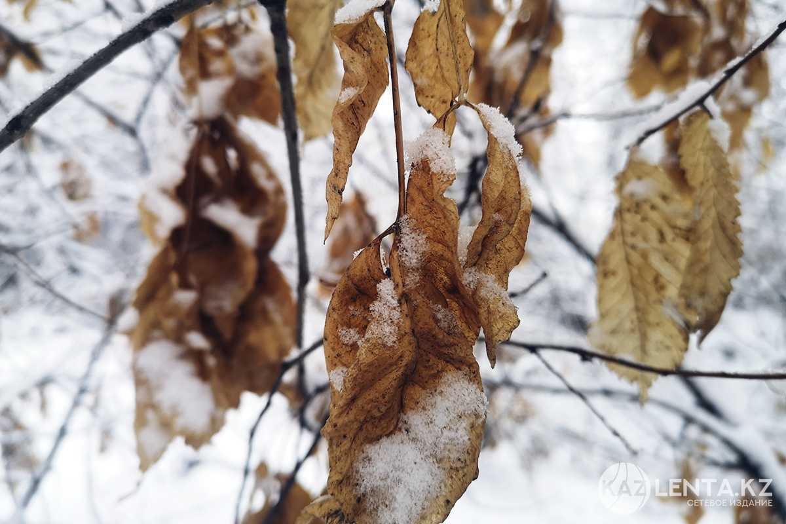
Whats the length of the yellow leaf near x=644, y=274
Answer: Around 7.5 centimeters long.
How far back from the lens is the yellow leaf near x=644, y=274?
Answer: Estimated at 18.3 centimeters.
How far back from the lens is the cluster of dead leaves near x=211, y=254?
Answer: About 21.0 centimeters from the camera.
